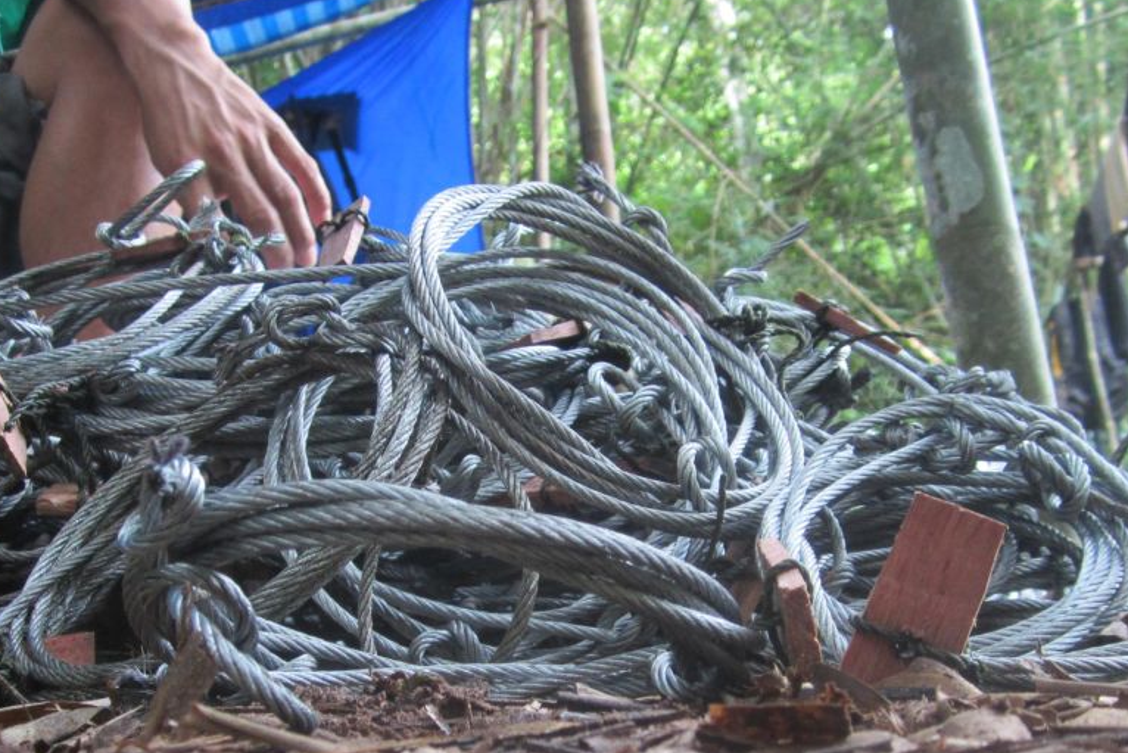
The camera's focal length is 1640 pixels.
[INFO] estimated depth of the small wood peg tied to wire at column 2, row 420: 0.9 m
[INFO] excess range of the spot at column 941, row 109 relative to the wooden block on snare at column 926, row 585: 0.8 m
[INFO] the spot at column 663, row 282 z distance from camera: 1.1 m
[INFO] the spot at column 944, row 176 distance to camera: 1.5 m
